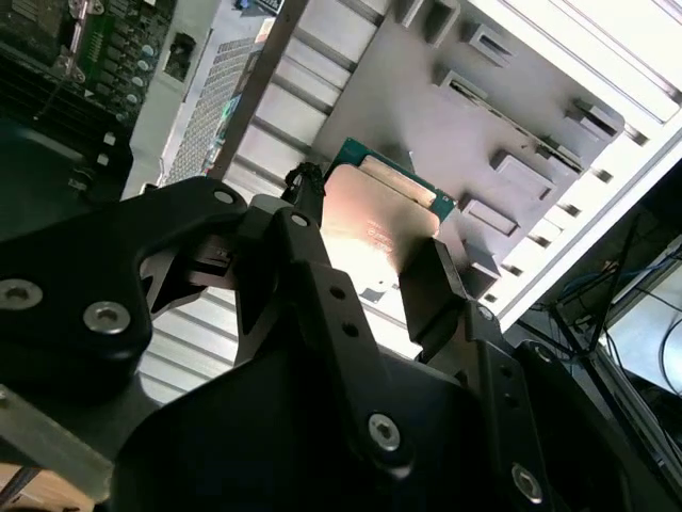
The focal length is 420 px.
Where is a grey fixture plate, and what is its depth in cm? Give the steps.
Location: (396, 104)
Edges: (365, 52), (554, 203)
Size in pixels = sqrt((554 - 365)^2 + (203 - 52)^2) = 242 px
Real size: about 21.6 cm
Distance = focal length * real size / size in pixels = 420 * 21.6 / 242 = 37.5 cm
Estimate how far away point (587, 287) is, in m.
1.29
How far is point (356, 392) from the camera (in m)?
0.07
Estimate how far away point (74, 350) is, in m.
0.06
